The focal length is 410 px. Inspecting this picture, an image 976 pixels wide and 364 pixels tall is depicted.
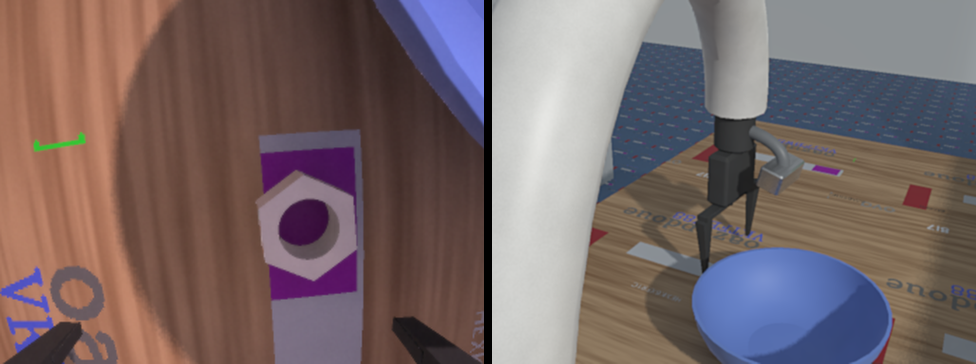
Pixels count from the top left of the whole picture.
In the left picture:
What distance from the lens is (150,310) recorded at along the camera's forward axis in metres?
0.12

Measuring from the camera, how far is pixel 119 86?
0.12 metres

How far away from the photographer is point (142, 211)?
121 millimetres

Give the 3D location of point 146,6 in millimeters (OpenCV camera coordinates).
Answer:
(-28, -52, 113)

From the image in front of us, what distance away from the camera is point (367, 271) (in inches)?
4.89

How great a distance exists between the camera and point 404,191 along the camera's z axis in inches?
4.76

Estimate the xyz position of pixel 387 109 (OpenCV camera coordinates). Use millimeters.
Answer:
(44, -23, 118)

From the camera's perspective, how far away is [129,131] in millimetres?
117

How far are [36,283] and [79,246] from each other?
0.072 ft

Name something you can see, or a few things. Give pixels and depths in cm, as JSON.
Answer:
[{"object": "nut", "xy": [318, 250], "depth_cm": 11.4}]

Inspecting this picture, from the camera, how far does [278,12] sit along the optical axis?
113 mm

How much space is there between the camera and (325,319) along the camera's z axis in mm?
126
